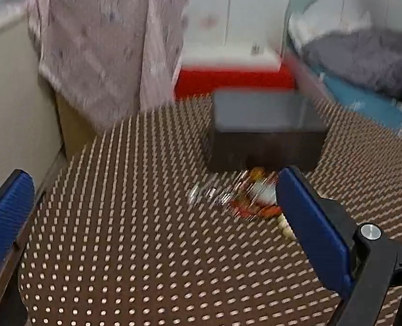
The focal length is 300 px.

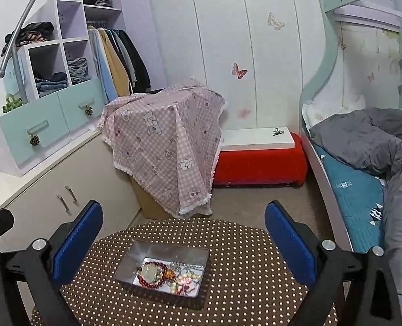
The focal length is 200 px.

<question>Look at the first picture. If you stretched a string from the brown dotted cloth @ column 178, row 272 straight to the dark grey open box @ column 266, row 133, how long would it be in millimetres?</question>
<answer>180 millimetres</answer>
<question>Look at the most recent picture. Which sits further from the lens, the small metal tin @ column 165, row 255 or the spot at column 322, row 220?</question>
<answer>the spot at column 322, row 220</answer>
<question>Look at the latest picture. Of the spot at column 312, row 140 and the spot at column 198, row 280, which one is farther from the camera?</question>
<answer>the spot at column 312, row 140</answer>
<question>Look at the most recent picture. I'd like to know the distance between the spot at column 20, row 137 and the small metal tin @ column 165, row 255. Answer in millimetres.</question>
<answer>824 millimetres</answer>
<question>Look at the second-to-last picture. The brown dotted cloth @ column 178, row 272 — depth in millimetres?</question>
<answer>262 millimetres</answer>
